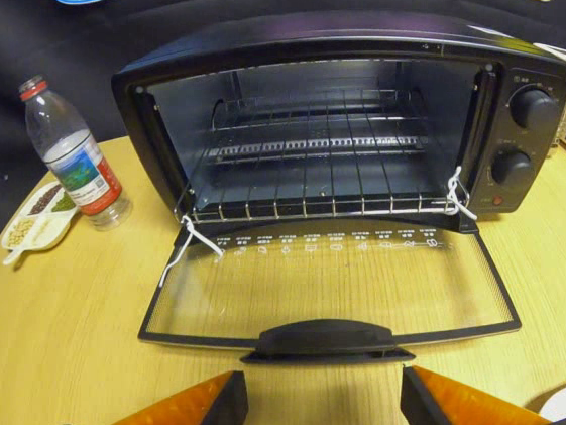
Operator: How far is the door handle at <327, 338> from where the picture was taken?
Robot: Looks like 18.6 cm.
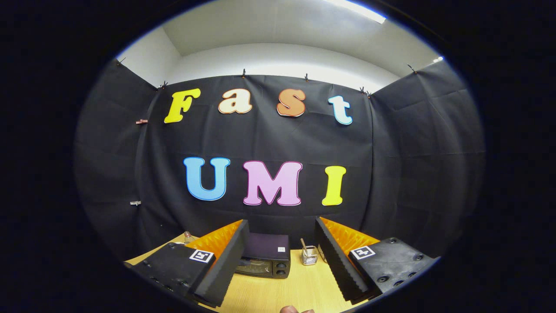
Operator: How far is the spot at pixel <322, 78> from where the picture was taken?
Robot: Looks like 90.1 cm.
